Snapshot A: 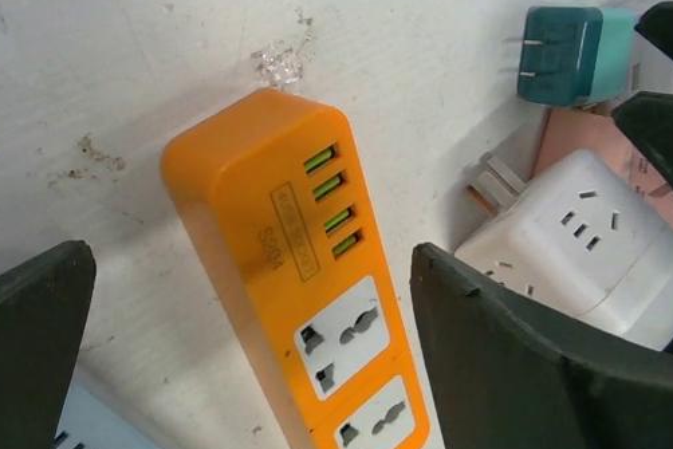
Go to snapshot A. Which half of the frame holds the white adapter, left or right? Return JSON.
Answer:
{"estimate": "right"}
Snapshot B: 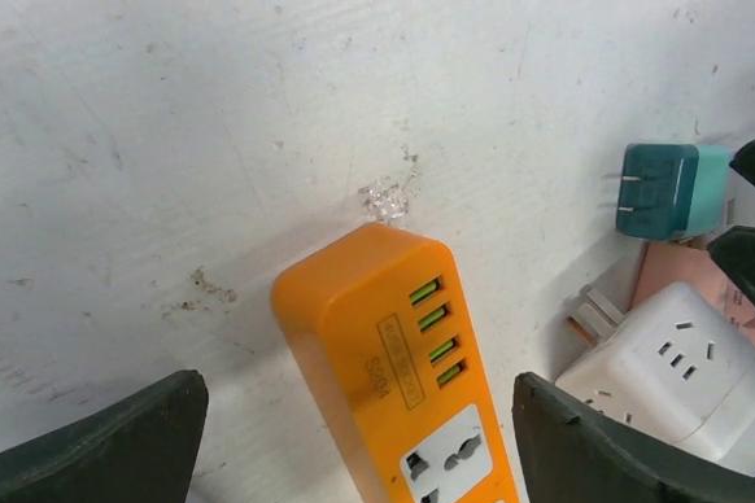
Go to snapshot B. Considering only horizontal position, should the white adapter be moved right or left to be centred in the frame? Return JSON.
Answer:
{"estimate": "left"}
